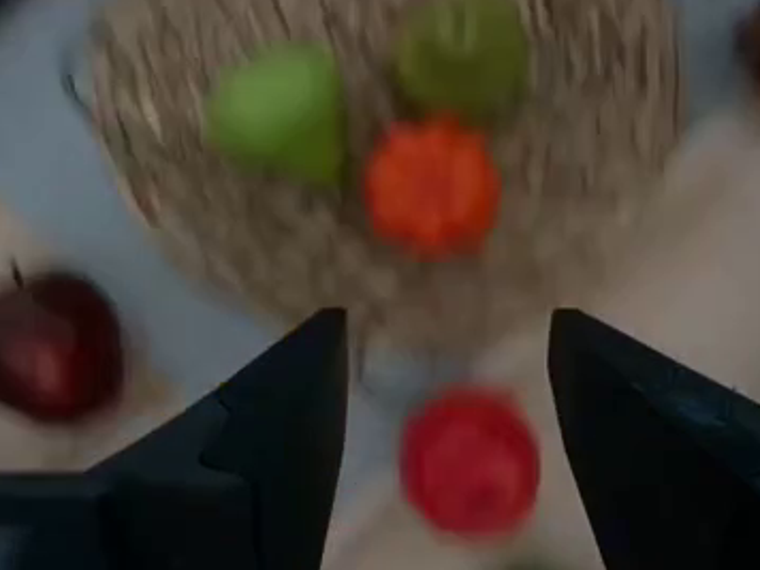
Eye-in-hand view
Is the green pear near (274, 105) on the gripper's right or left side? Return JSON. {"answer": "left"}
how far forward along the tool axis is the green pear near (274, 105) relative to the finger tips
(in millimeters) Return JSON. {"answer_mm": 260}
